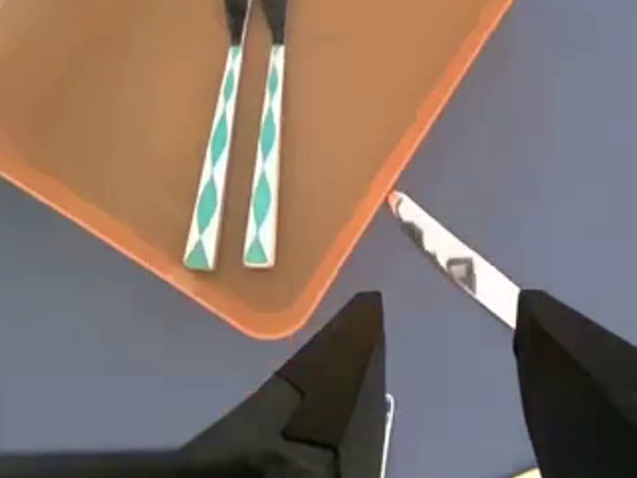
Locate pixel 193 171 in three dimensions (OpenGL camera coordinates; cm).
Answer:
(-6.4, 3.5, -34.1)

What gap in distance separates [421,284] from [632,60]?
0.613 feet

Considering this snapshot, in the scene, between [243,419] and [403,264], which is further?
[403,264]

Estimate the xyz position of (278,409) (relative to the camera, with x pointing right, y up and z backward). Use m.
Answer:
(-0.004, -0.017, -0.066)

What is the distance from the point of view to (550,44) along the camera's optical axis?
362 mm

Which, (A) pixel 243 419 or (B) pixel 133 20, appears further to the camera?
(B) pixel 133 20

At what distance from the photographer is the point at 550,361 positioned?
83 millimetres

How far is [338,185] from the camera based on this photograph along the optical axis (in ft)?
1.127

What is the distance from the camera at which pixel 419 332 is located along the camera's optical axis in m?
0.338

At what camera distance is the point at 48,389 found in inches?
12.89

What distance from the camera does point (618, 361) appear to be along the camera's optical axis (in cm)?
7.4

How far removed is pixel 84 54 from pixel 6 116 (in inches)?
2.02

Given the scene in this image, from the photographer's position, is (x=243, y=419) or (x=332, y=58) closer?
(x=243, y=419)

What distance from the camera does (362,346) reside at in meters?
0.081

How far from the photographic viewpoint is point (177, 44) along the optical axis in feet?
1.148

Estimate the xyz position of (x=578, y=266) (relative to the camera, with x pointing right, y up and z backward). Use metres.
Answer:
(0.145, -0.016, -0.346)

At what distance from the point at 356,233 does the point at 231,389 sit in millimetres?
104

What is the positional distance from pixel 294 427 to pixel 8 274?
30.9 cm

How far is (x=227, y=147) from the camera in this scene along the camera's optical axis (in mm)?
340

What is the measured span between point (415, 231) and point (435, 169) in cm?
3.7

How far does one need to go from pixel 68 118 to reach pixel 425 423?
242mm
